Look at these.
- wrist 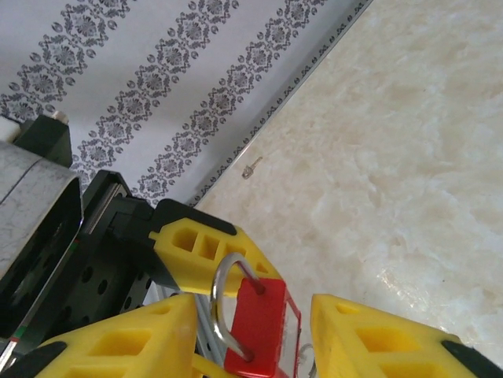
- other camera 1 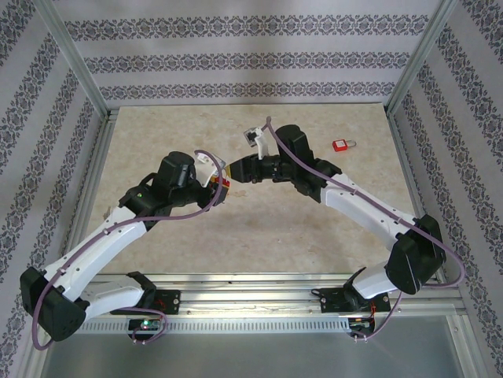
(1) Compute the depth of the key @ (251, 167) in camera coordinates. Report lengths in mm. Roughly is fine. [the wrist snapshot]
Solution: About 595mm.
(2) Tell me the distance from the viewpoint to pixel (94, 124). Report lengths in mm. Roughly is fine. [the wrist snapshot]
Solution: About 575mm.
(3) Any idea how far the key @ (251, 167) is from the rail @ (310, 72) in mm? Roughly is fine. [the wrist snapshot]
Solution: About 236mm.
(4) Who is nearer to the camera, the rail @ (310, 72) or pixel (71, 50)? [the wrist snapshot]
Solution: Pixel (71, 50).
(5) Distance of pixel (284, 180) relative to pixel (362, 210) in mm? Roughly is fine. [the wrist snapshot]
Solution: About 158mm.
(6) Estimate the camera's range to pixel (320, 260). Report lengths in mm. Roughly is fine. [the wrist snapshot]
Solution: About 402mm.
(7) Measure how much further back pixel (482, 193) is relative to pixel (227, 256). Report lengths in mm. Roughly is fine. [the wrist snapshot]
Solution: About 196mm.
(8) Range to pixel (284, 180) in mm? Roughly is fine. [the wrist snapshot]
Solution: About 520mm.
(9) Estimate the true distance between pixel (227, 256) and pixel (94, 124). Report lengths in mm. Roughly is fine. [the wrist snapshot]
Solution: About 559mm.
